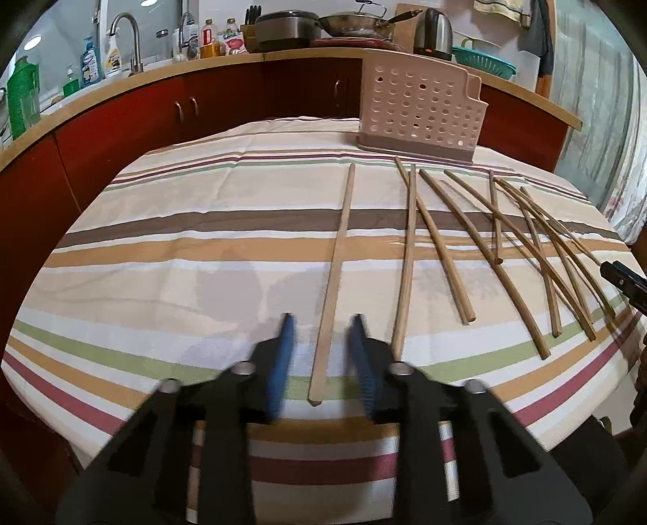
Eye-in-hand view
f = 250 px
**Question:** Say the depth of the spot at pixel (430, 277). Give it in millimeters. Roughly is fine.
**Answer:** The camera is 159 mm from the spot at pixel (430, 277).

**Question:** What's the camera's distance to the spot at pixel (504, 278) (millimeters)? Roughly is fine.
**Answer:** Maybe 155 mm.

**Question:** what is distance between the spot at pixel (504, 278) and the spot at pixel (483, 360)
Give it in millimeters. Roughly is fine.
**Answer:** roughly 76 mm

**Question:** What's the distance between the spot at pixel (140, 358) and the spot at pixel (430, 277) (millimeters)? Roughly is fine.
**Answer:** Around 193 mm.

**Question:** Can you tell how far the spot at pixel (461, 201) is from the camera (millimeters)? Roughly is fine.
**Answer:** Roughly 234 mm from the viewpoint.

